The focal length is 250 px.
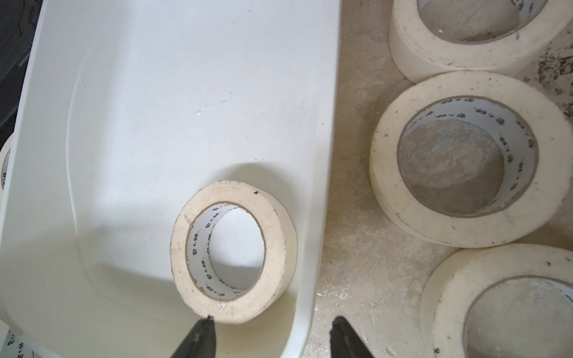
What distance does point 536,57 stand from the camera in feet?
0.70

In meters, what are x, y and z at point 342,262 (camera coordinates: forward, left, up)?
(0.223, -0.049, -0.070)

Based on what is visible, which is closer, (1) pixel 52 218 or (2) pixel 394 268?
(2) pixel 394 268

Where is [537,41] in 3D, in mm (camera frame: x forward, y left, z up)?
(182, -166, 85)

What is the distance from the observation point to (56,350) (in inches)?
7.93

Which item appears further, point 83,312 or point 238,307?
point 83,312

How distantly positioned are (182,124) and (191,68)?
0.222ft

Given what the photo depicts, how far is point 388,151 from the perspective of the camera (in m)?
0.19

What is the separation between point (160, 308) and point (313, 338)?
0.17 m

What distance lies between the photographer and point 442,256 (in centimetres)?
20.5

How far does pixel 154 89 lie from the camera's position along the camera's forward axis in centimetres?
31.8

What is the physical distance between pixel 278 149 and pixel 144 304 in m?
0.22

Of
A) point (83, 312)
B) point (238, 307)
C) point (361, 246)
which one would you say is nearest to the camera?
point (238, 307)

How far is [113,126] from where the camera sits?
12.77 inches

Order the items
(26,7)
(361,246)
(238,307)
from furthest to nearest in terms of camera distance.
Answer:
(26,7) → (361,246) → (238,307)

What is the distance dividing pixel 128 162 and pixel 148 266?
128 mm

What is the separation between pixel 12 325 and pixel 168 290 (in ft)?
0.46

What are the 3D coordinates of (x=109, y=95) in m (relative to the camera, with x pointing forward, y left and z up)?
(0.326, 0.241, 0.106)

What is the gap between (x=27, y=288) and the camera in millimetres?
239

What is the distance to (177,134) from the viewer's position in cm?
29.5

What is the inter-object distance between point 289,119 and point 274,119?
0.65 inches

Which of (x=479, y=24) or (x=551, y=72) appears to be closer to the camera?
(x=551, y=72)

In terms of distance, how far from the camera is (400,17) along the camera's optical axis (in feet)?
0.69
